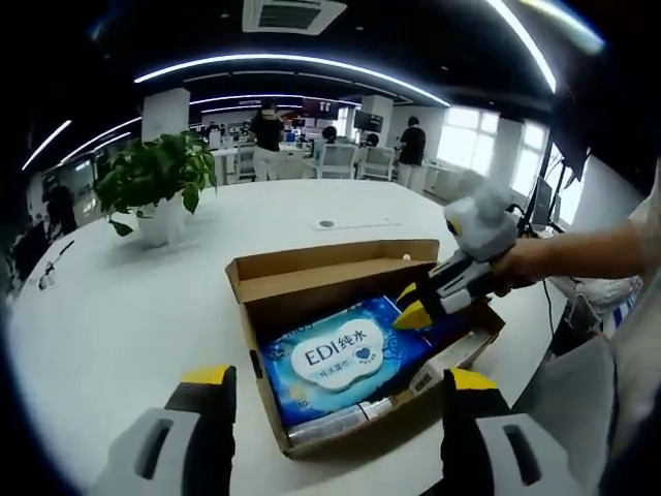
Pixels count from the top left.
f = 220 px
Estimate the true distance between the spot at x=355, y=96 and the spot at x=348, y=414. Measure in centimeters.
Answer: Close to 698.2 centimeters.
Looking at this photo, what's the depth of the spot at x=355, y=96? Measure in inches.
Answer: Its depth is about 190.3 inches.
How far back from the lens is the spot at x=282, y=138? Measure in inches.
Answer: 95.9 inches or so.
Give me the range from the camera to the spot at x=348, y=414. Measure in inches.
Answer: Maybe 7.1 inches.
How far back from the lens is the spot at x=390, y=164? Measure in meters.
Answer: I'd estimate 3.103 meters.
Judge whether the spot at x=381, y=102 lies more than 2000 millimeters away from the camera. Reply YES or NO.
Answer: YES
